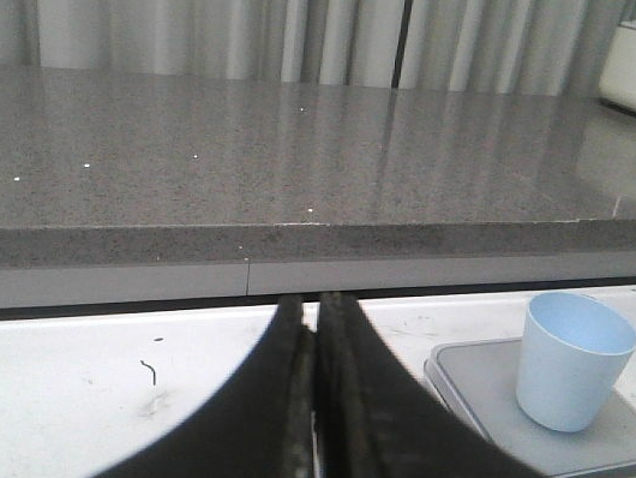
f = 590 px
From where this photo was taken, how far away is the scale at <612, 461>?
[A] 911 millimeters [B] 419 millimeters
[B]
What is the distance between the camera and the cup at <564, 351>?
[A] 2587 millimeters [B] 1392 millimeters [C] 749 millimeters [D] 403 millimeters
[D]
How far does the cup at <564, 351> extend at its longest?
[A] 178 millimeters [B] 102 millimeters [C] 310 millimeters
[B]
How far is it from the cup at <564, 351> over to the scale at <612, 461>?
[A] 136 millimeters [B] 291 millimeters [C] 199 millimeters [D] 93 millimeters
[D]
